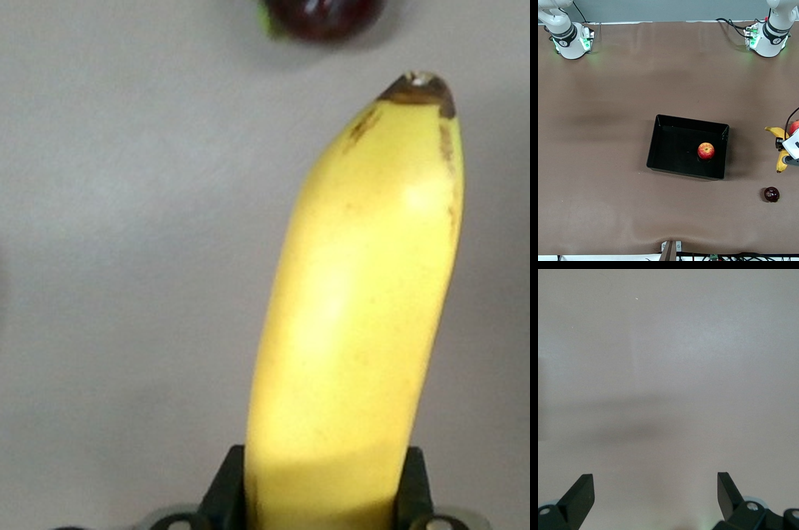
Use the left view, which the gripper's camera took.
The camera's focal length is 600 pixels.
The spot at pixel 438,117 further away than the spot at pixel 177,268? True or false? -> false
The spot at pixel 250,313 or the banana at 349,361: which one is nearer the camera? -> the banana at 349,361
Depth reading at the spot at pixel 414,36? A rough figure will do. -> 28 cm
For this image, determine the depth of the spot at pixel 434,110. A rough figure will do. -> 12 cm
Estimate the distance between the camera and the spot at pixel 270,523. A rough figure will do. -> 13 cm
